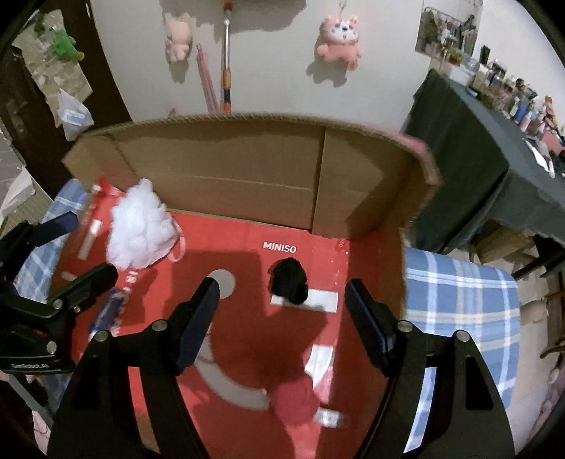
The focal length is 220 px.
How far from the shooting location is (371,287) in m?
0.188

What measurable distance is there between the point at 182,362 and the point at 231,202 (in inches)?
8.29

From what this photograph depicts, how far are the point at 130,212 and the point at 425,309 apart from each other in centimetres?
34.5

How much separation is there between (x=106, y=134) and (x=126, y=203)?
94 mm

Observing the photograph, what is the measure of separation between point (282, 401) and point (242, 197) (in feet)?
0.728

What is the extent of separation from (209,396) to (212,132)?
252 millimetres

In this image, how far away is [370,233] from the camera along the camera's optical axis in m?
0.223

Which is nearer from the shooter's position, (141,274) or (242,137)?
(242,137)

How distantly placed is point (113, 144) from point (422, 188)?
316mm

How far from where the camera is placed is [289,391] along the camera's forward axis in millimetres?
162

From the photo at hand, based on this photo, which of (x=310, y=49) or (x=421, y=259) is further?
(x=310, y=49)

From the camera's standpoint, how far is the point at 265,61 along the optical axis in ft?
2.717

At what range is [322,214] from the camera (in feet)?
0.758

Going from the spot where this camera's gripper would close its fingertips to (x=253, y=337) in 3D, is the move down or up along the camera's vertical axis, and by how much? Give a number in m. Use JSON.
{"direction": "down", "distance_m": 0.073}

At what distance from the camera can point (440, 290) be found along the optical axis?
0.674 ft

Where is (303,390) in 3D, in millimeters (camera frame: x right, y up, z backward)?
(21, -157, -163)

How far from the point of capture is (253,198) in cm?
24.1

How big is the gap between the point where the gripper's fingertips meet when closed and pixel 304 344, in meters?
0.101

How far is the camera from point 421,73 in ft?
2.190

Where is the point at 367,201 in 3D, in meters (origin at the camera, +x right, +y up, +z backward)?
(0.085, 0.023, -0.200)

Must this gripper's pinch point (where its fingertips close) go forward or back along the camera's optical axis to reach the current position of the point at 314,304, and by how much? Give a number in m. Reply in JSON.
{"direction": "forward", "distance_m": 0.080}

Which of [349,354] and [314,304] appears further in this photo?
[314,304]

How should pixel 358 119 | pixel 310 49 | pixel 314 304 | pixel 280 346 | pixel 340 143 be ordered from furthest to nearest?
1. pixel 358 119
2. pixel 310 49
3. pixel 314 304
4. pixel 280 346
5. pixel 340 143

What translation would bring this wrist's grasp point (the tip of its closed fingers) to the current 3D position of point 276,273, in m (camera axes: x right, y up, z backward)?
(-0.005, -0.011, -0.084)

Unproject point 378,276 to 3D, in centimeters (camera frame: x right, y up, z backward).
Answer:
(8.9, -4.7, -18.2)

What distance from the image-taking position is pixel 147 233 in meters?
0.197

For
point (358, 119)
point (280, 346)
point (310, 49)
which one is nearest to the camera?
point (280, 346)
